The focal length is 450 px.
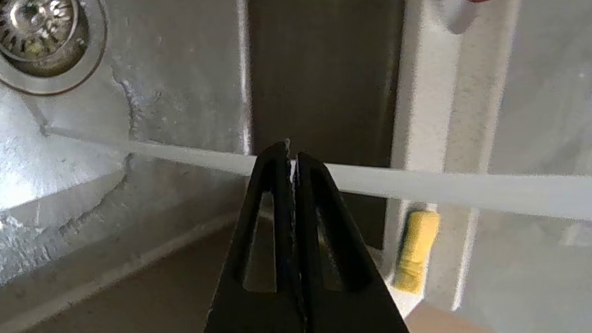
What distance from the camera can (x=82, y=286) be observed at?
0.444 m

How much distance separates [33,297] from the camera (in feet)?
1.319

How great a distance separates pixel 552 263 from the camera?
1.779 feet

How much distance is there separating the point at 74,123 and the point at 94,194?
0.255 ft

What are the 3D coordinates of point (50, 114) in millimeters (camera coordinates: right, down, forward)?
(-227, -48, 389)

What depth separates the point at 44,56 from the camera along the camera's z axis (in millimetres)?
375

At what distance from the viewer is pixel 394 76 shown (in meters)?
0.460

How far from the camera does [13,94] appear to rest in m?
0.360

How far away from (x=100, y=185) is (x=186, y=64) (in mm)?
170

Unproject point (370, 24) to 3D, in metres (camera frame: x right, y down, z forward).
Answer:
(0.073, -0.143, 0.461)

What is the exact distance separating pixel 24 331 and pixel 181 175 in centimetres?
23.6

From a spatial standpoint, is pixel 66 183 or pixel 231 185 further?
pixel 231 185

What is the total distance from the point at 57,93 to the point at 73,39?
0.171 ft

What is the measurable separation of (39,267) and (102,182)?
103 mm

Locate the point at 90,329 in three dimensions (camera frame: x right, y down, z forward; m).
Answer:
(-0.204, 0.163, 0.414)

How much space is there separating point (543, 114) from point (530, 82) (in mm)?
38

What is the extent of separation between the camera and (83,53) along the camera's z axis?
1.323 ft

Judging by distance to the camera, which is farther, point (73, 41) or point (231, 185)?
point (231, 185)

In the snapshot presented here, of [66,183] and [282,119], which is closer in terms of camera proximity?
[66,183]

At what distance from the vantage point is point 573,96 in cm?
49.3

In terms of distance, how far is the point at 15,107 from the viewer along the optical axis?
36.2 centimetres
